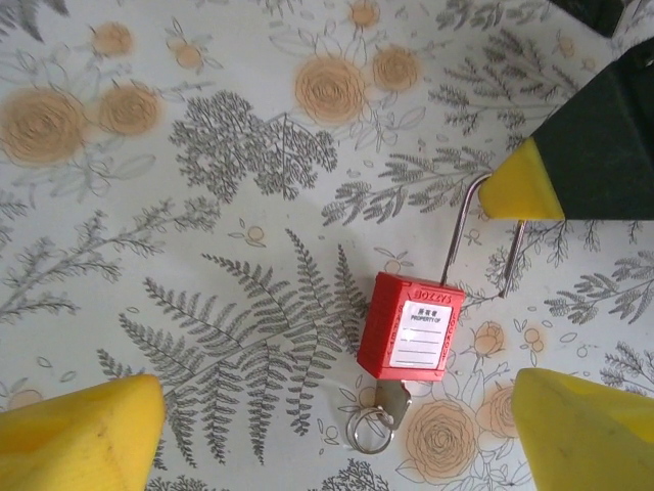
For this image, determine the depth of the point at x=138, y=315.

The camera sees the point at x=138, y=315 at a depth of 18.7 cm.

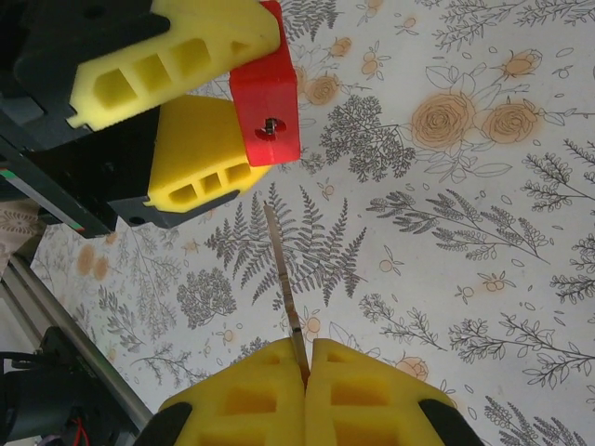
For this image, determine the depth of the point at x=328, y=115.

The camera sees the point at x=328, y=115 at a depth of 29.4 cm.

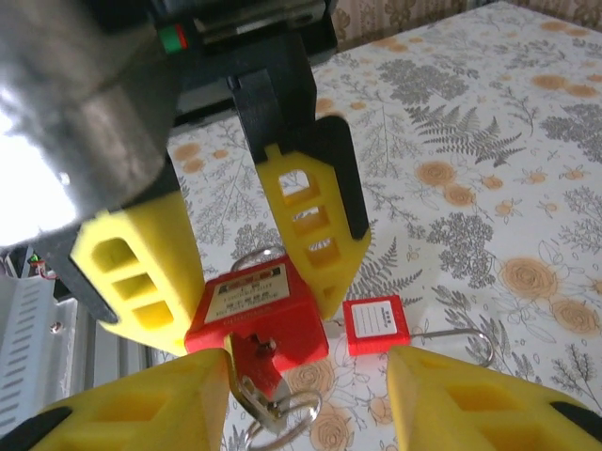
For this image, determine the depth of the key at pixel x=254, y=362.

The camera sees the key at pixel x=254, y=362 at a depth of 9.8 cm.

